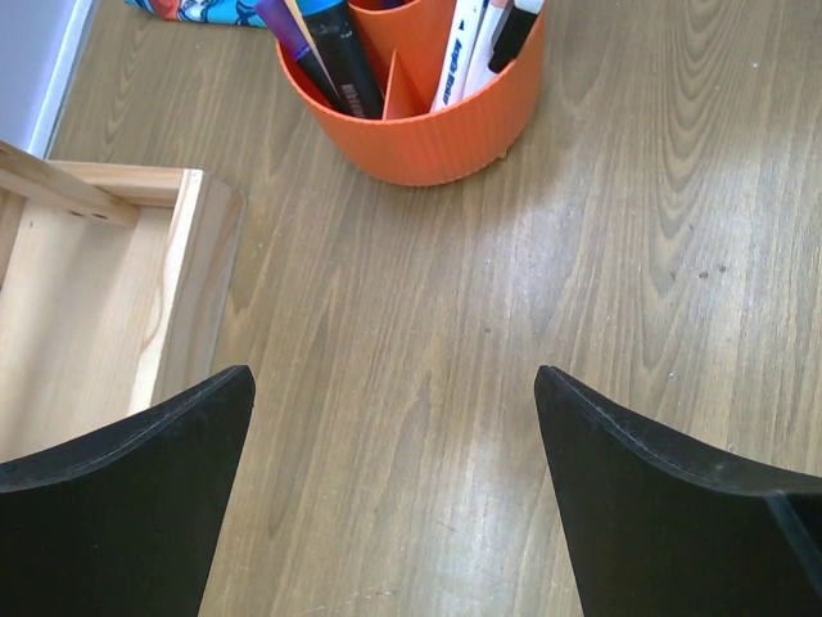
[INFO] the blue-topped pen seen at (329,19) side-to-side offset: 3.4 cm left
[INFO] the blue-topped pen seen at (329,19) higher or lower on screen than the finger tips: higher
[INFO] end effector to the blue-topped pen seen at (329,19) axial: 17.6 cm
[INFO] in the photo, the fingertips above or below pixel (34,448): above
